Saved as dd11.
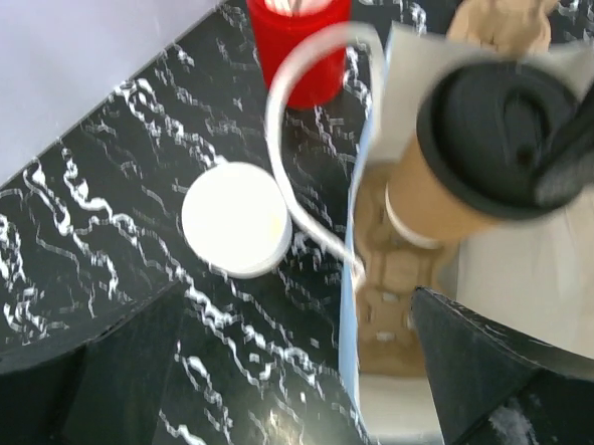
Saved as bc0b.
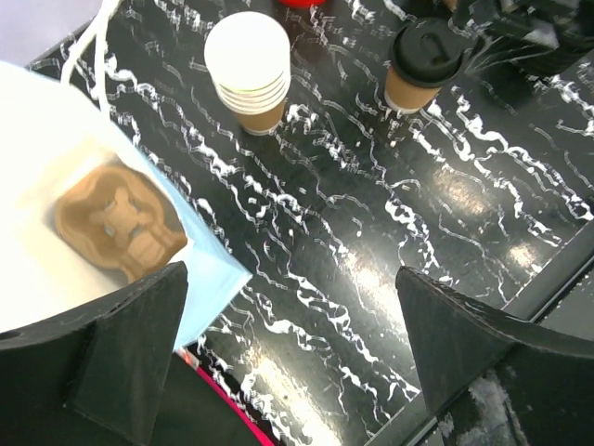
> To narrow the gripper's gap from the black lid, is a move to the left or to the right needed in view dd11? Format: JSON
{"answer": "right"}
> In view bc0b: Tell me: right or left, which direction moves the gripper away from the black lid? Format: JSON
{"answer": "left"}
